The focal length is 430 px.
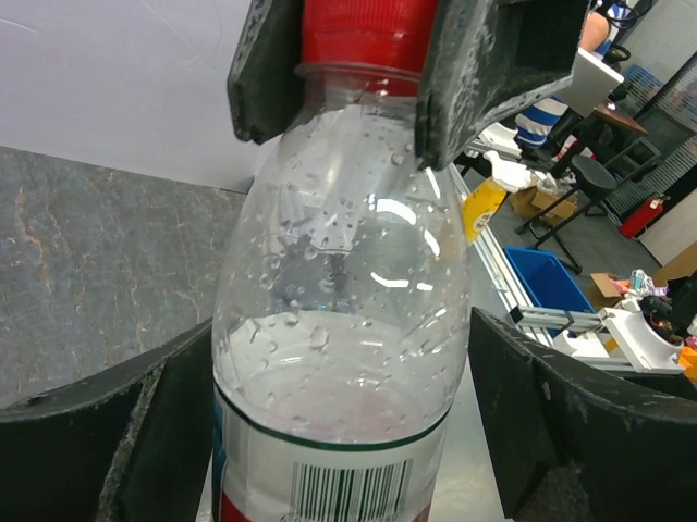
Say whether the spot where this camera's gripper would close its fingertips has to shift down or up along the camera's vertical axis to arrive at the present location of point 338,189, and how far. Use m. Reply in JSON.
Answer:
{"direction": "up", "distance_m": 0.032}

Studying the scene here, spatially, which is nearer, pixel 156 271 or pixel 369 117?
pixel 369 117

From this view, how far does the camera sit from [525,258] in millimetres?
1777

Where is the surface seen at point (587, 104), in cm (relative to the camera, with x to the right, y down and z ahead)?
(53.3, -36.1, 96.6)

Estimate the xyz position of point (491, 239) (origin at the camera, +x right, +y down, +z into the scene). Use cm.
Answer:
(33.0, -5.5, 102.7)

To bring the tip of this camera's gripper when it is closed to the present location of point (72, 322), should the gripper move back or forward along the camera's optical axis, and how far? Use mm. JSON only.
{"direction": "forward", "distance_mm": 348}

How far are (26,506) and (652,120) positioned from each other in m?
4.601

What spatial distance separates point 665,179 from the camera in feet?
11.587

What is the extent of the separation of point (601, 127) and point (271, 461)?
378.2 cm

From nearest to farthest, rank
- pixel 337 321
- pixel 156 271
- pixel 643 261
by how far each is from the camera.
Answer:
pixel 337 321 → pixel 156 271 → pixel 643 261

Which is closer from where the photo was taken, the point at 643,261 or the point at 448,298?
the point at 448,298

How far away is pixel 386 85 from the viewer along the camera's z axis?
0.081 meters

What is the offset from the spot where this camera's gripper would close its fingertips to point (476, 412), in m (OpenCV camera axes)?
(0.189, 0.213, 0.503)

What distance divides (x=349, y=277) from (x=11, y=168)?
737 millimetres

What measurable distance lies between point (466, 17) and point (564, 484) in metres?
0.086

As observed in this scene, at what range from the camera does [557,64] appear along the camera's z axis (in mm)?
115

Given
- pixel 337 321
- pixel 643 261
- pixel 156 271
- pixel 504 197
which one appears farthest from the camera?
pixel 643 261

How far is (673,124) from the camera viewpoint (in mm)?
3502

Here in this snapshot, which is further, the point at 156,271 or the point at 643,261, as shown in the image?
the point at 643,261

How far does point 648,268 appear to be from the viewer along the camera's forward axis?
3331 mm

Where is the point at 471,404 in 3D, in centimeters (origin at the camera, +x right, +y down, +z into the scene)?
(18.1, 22.0, 66.0)

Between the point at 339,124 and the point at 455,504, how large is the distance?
0.581m

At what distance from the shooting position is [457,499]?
544 millimetres

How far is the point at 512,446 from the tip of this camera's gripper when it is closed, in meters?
0.066

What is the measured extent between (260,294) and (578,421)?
0.208ft

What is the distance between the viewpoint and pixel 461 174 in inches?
50.43

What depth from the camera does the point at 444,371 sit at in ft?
0.287
